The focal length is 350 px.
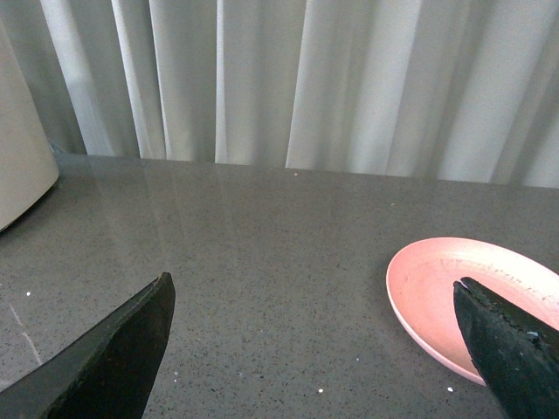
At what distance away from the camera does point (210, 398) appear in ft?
1.031

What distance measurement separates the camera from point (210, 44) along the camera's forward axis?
643 mm

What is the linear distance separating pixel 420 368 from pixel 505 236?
0.312 m

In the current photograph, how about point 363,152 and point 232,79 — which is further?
point 363,152

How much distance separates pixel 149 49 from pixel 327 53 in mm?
327

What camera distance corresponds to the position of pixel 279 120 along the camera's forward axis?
2.322 ft

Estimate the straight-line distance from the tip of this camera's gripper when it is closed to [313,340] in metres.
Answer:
0.292

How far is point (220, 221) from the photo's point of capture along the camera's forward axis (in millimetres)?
579

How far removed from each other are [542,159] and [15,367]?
88.9 cm

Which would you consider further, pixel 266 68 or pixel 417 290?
pixel 266 68

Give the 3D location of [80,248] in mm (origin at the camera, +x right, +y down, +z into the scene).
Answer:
(-294, 50, 513)

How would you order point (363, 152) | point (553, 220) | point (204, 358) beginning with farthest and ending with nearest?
point (363, 152), point (553, 220), point (204, 358)

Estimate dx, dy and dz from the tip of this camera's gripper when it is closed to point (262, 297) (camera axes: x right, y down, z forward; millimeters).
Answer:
(-29, 80, 325)

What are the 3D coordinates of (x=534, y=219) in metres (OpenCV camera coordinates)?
(0.431, 0.008, 0.581)

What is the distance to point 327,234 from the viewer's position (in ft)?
1.786

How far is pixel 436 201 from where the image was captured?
639 millimetres

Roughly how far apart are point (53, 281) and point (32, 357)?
12.3 cm

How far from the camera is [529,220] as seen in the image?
0.578 metres

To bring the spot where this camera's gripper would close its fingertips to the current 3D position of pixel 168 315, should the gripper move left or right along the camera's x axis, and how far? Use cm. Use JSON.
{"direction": "left", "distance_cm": 4.0}

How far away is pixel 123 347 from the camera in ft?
0.243

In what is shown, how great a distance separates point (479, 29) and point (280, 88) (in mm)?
352

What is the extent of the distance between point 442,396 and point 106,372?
33.7 cm

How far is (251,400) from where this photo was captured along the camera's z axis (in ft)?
1.026

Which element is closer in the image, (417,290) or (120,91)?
(417,290)

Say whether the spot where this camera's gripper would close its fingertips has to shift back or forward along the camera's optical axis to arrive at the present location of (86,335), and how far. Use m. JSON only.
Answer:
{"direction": "back", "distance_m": 0.029}

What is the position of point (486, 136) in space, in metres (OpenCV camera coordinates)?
(0.395, -0.148, 0.657)

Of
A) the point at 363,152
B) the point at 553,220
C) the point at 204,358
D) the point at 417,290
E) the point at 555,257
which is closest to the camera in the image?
the point at 204,358
